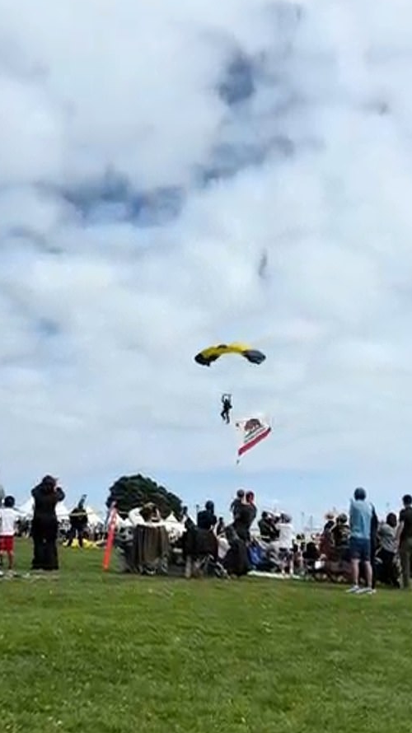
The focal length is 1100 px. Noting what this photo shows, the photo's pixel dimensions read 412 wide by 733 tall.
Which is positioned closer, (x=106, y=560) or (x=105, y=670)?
(x=105, y=670)

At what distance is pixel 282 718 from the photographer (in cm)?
1001

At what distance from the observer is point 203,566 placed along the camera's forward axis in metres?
22.5

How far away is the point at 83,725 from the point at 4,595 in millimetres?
6011

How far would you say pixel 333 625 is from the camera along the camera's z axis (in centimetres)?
1507

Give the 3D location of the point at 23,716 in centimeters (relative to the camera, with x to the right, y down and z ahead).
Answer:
(-151, 290, 896)

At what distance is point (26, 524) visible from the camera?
52.9m

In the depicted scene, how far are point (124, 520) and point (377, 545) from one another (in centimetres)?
1132

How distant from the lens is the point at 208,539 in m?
22.3

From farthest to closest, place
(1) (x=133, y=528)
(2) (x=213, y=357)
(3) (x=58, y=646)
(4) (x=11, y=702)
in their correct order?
1. (2) (x=213, y=357)
2. (1) (x=133, y=528)
3. (3) (x=58, y=646)
4. (4) (x=11, y=702)

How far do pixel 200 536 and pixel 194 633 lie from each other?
30.8 ft

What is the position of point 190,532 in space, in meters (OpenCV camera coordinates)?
(-0.31, 3.35, 21.98)

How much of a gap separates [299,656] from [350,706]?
6.02 ft

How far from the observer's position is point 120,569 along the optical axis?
73.8ft

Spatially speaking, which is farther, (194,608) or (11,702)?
(194,608)

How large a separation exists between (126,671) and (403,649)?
4.68 metres

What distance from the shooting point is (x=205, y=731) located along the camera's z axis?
30.4 ft

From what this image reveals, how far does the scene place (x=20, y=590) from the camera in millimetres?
15288

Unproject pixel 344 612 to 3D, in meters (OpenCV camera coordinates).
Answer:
(2.11, 3.75, 16.62)

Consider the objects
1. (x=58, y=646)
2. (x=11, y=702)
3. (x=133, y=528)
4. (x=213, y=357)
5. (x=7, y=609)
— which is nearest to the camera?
(x=11, y=702)

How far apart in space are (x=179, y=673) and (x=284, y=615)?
185 inches

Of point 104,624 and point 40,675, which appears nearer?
point 40,675

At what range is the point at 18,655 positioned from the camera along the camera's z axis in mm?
10665
